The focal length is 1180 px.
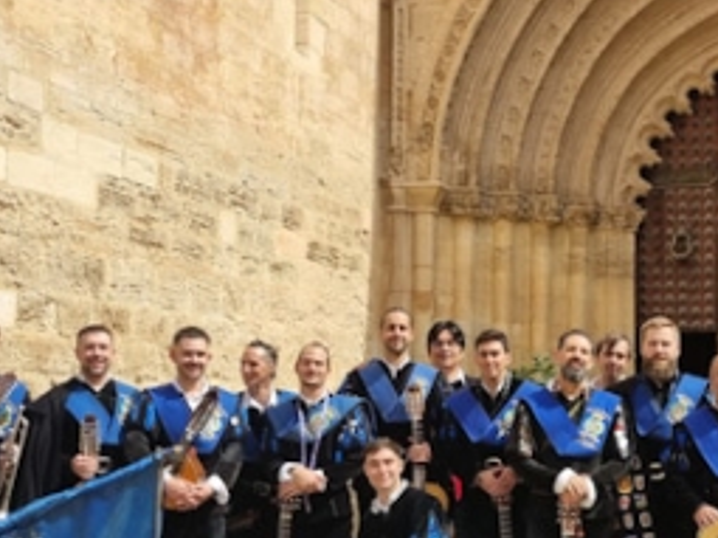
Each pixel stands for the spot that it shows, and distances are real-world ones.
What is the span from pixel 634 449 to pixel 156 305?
11.2 ft

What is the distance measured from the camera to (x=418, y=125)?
10.7 m

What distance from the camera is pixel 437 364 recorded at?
568 cm

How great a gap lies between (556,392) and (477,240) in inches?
221

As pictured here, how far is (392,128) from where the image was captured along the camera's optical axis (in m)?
10.7

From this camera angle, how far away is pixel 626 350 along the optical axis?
5567 mm

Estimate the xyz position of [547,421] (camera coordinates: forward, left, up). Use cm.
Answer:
(500, -82, -66)

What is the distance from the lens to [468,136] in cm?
1075

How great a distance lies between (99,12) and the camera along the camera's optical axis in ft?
23.3

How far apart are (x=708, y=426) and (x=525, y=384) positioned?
0.84 meters

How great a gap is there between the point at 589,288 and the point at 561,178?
41.3 inches

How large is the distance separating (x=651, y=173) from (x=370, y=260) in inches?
116

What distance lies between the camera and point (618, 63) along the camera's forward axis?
36.0ft

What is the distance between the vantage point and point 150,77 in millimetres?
7492

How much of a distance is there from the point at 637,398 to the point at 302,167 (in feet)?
14.8

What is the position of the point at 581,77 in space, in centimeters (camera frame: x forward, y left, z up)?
(1080, -204, 173)

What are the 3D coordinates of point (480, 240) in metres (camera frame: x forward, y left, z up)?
(10.71, -1.11, 0.25)

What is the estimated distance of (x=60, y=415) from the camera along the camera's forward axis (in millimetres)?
5353
